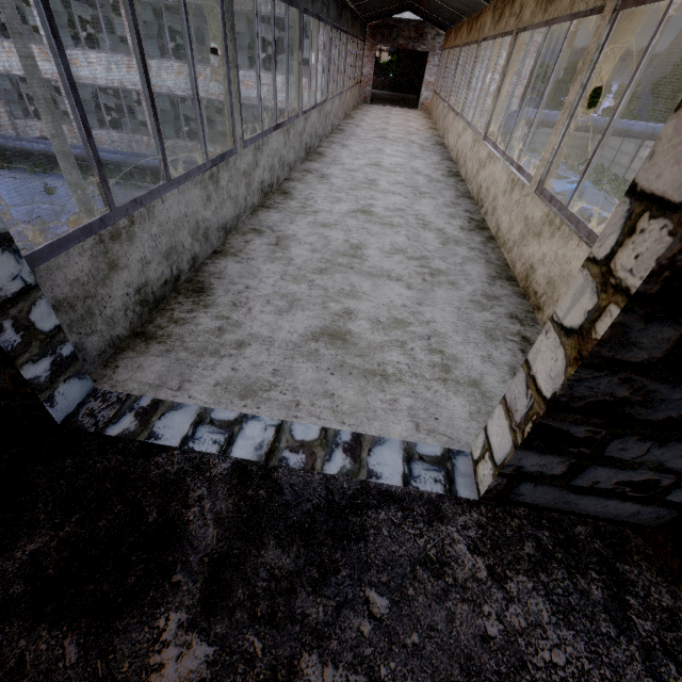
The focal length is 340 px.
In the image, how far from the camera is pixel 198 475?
1.82 meters

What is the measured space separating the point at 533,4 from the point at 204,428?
270 inches

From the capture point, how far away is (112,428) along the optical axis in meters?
1.99

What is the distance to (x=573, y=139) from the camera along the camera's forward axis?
37031mm

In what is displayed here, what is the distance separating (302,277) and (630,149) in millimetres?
41504

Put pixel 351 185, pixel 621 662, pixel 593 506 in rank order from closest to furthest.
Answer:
pixel 621 662 < pixel 593 506 < pixel 351 185

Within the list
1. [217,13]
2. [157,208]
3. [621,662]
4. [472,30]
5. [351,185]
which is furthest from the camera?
[472,30]

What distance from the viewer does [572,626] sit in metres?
1.47

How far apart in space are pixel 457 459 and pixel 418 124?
14404 millimetres

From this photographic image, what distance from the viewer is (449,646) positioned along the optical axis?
4.52ft

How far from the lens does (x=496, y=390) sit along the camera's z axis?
2521 mm

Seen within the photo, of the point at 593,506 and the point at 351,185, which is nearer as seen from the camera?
the point at 593,506

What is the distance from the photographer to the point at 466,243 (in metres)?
4.59

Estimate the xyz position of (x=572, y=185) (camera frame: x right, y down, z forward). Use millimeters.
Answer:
(9569, -6401, 14078)

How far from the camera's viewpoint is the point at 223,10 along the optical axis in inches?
126

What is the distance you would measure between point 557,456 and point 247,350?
2.06m

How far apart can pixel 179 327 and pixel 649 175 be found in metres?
2.84

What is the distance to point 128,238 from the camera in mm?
2441

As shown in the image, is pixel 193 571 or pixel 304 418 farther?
pixel 304 418

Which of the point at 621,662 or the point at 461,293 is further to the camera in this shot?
the point at 461,293

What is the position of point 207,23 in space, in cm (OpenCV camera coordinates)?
(-1494, -3542, 3809)

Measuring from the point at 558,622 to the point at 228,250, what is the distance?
391cm

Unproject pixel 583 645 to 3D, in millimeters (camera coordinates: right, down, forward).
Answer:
(1009, 1266, 1419)
